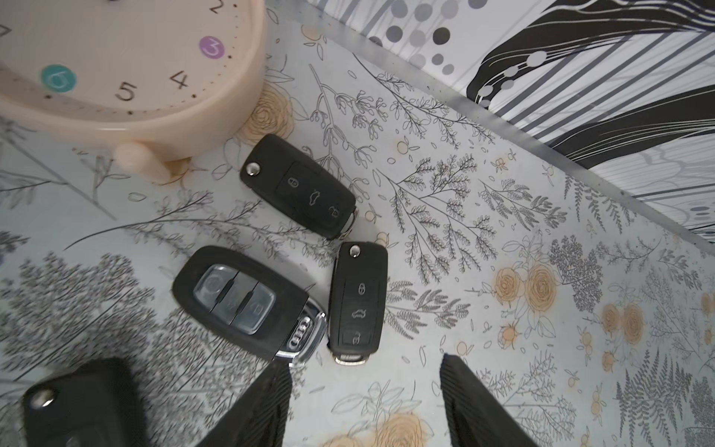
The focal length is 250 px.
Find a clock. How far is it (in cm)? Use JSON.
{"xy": [115, 77], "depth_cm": 10.6}
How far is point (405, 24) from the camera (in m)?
0.190
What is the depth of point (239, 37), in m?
0.124
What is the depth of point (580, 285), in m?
0.247
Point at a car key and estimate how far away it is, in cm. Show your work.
Pixel: (357, 302)
Opposite edges: (329, 299), (385, 305)
Apparent size = sqrt((385 - 329)**2 + (305 - 299)**2) = 56 px
Physical size ~ 3.5 cm
Depth = focal length * physical size / apparent size = 250 * 3.5 / 56 = 15.6 cm
